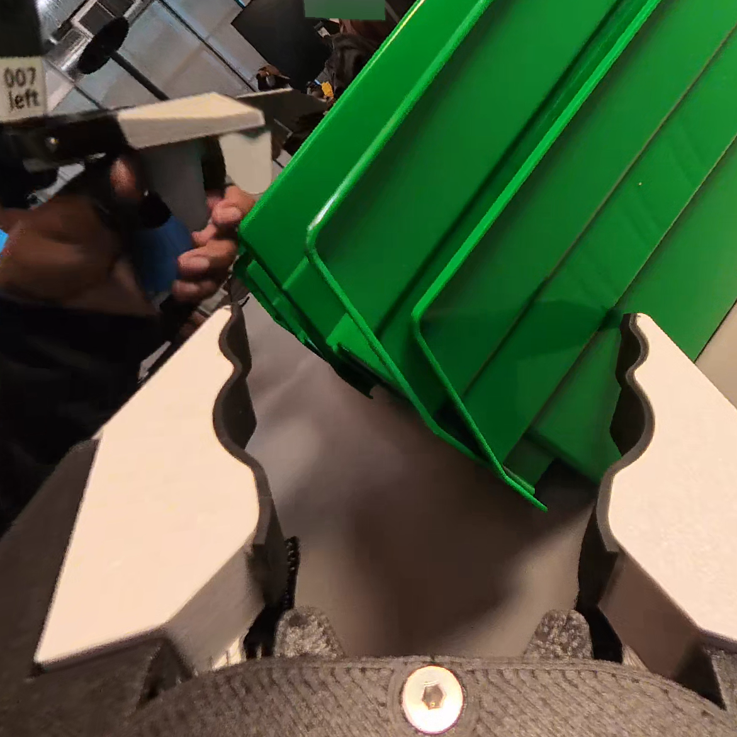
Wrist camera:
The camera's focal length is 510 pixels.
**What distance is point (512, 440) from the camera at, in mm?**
136 millimetres

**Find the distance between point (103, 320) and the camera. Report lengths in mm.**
343 millimetres

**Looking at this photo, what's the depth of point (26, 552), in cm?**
7.5 centimetres

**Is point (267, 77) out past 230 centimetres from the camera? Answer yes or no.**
yes

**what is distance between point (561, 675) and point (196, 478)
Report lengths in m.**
0.058 metres

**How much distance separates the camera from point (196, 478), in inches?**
3.3 inches

